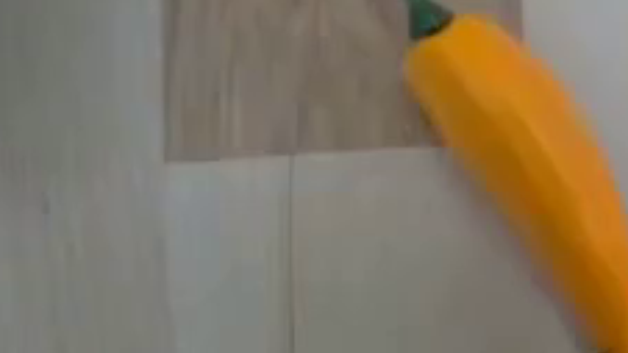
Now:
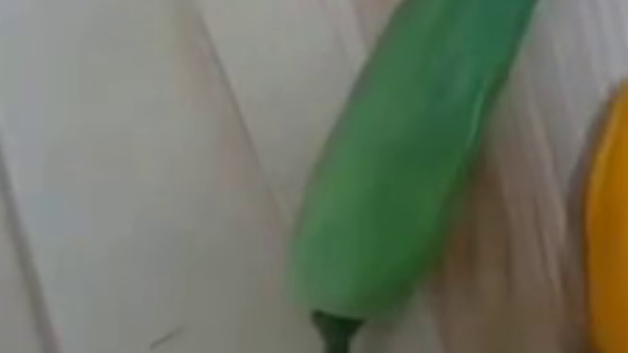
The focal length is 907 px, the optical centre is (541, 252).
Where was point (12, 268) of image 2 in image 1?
out of view
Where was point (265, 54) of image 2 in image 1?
out of view
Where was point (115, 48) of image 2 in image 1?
out of view
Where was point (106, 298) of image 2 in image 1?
out of view
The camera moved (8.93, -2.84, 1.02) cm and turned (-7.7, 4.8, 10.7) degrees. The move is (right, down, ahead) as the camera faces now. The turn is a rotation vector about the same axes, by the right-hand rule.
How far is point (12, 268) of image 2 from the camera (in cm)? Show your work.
Same point in image 1: out of view, so can't triangulate
Depth ≈ 10.5 cm
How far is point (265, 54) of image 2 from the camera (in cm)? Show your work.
Same point in image 1: out of view, so can't triangulate
Depth ≈ 10.6 cm
